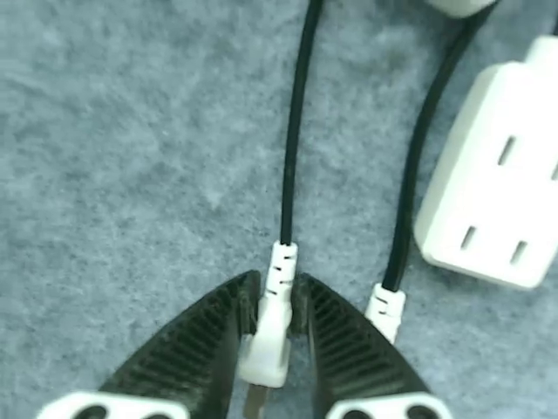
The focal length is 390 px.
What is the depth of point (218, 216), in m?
0.121
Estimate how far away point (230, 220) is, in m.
0.121
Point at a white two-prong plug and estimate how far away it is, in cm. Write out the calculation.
Location: (266, 349)
Opposite edges: (261, 385), (276, 242)
Size in the image = √((276 − 261)² + (385 − 242)²) = 144 px
Actual size ≈ 4.2 cm
Depth = focal length × actual size ÷ size in the image = 390 × 4.2 ÷ 144 = 11.4 cm
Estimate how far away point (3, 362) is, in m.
0.150
